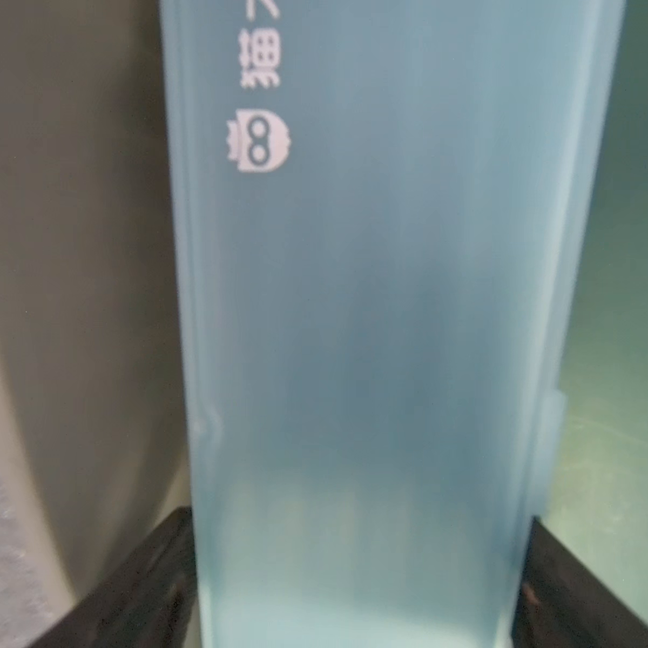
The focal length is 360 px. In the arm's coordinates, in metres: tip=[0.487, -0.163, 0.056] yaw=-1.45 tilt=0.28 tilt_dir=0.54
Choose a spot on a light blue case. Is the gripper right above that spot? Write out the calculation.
Light blue case: at (446, 98)
Going straight down, the gripper lands at: (351, 445)
Gap right in the image ≈ 0.021 m
Gap up in the image ≈ 0.093 m
Image right, in the arm's axes = (cos(yaw), sin(yaw)) = (cos(-1.45), sin(-1.45)) = (0.121, -0.993)
Image up, in the arm's axes = (-sin(yaw), cos(yaw)) = (0.993, 0.121)
Move = gap right * image right + gap up * image up = 0.021 * (0.121, -0.993) + 0.093 * (0.993, 0.121) = (0.095, -0.010) m
Goal = tip + move = (0.487, -0.163) + (0.095, -0.010) = (0.582, -0.173) m
Length of the move = sqrt(0.095^2 + (-0.010)^2) = 0.096 m
Lined up (within 0.02 m)? 0.096 >= 0.02, so no
